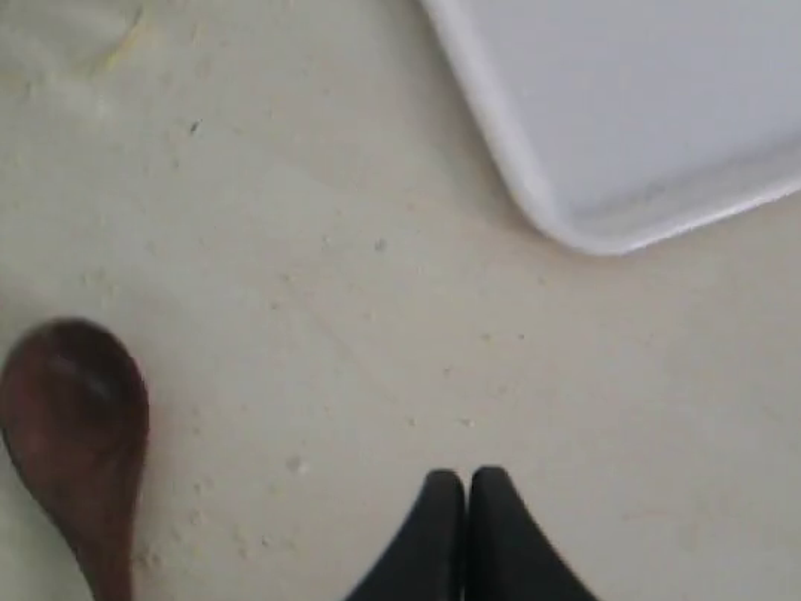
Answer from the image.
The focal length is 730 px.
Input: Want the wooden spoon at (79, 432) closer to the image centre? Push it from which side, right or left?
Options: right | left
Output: left
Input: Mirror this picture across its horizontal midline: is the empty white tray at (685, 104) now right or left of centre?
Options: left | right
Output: right
